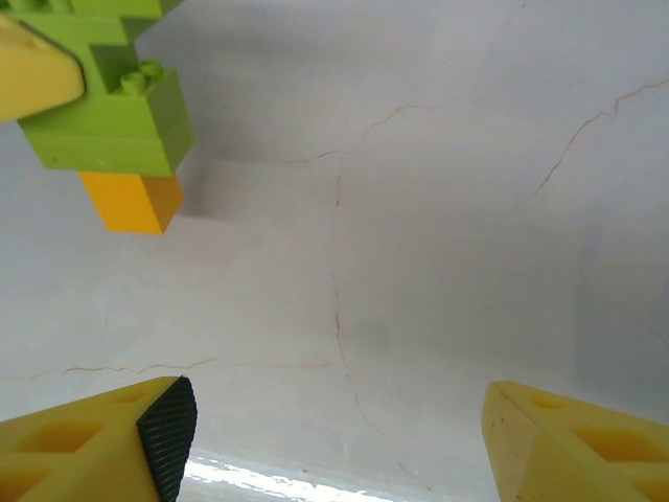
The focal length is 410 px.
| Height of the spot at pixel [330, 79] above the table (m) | 0.000 |
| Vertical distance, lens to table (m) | 0.251 |
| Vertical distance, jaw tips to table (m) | 0.152 |
